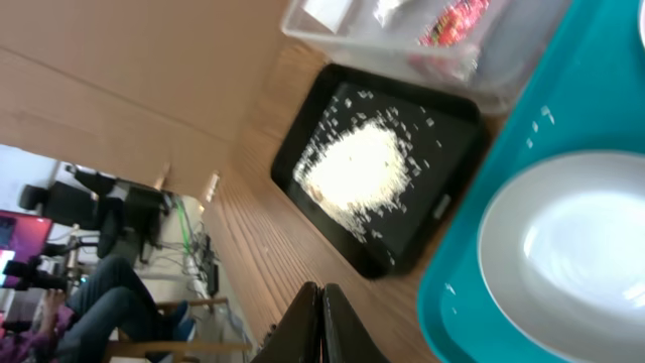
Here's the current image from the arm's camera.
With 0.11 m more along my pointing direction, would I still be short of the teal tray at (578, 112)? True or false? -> True.
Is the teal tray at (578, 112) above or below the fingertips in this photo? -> Above.
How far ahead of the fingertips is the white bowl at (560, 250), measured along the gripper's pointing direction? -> Roughly 0.12 m.
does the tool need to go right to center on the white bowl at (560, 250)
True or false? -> True.
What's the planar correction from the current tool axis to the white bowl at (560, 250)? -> 0.17 m to the right; 0.07 m down.
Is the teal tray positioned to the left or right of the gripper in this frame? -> Right.
